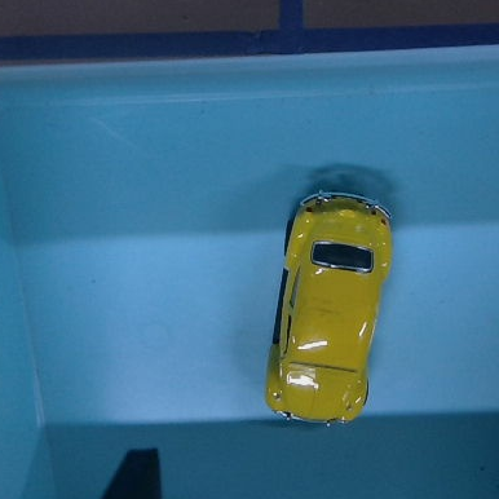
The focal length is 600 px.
**What distance along the pointing axis separates the jaws from the car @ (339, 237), in inches?**
Along where the gripper points, the separation between its tips and the car is 3.5 inches.

**To aim at the car, must I shift up or down in what my camera sees?**
In my own camera frame, to point at the car I have to go up.

